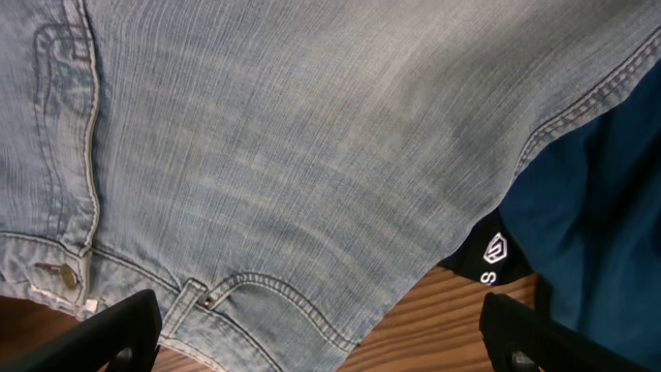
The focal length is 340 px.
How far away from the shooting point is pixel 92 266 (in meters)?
0.235

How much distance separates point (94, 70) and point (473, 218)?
23.8 cm

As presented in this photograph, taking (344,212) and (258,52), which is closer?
(258,52)

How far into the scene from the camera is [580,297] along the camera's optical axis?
0.613 feet

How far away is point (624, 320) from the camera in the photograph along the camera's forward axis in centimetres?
18.3

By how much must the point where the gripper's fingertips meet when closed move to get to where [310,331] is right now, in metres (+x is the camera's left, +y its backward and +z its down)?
(0.012, -0.145, 0.070)

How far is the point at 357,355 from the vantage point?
24.4 cm

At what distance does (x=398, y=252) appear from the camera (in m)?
0.217

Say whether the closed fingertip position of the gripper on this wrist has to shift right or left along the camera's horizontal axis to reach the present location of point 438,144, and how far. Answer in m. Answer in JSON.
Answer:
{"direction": "right", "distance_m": 0.064}

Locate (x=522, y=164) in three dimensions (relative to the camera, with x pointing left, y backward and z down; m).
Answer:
(-0.102, -0.174, -0.010)

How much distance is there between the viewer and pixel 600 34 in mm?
149

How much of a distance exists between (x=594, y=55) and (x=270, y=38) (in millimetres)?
157

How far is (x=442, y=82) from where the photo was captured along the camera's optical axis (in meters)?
0.183

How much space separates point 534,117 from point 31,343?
382mm

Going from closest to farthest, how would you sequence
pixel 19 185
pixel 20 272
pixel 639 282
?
pixel 639 282, pixel 19 185, pixel 20 272

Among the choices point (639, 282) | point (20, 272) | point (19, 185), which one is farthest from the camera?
point (20, 272)

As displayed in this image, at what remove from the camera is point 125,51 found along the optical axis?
7.41 inches

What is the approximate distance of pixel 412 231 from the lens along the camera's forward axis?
0.694 ft

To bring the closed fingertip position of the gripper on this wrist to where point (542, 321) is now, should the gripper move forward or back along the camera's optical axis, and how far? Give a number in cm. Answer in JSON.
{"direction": "back", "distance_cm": 2.2}

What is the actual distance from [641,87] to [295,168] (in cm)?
17.2

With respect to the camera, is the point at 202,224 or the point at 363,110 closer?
the point at 363,110

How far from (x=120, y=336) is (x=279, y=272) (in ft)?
0.502

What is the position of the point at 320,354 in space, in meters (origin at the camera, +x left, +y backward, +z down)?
(0.005, -0.246, 0.125)

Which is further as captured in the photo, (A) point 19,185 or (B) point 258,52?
(A) point 19,185

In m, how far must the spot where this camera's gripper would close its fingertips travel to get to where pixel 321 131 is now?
0.120

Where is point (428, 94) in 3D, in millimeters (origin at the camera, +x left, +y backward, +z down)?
(-56, -185, -50)

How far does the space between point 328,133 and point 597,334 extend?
191mm
